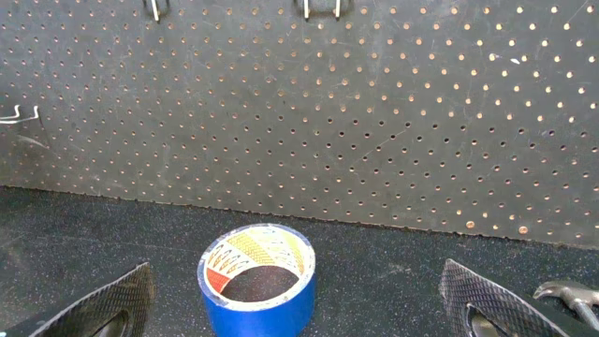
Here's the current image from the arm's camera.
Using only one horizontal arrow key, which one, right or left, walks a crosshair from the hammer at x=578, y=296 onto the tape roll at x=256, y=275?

left

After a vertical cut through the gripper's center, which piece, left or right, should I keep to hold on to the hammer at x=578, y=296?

right

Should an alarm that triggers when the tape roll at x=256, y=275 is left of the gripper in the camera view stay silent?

no

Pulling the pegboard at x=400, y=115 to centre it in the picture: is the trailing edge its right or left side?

right

